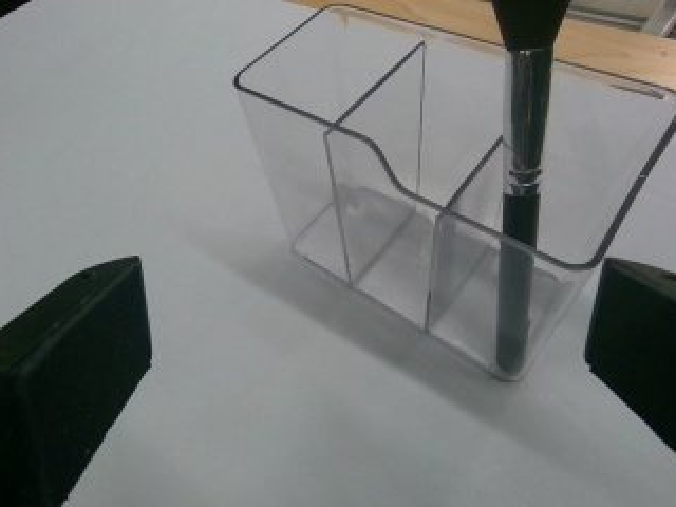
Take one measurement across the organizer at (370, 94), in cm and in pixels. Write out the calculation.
Actual size ≈ 11.6 cm
Edges: (347, 287), (493, 44)
Apparent size = √((493 - 347)² + (287 - 44)²) = 283 px
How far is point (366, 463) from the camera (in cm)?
17.7
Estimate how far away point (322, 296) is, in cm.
22.2
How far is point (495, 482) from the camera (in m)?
0.17
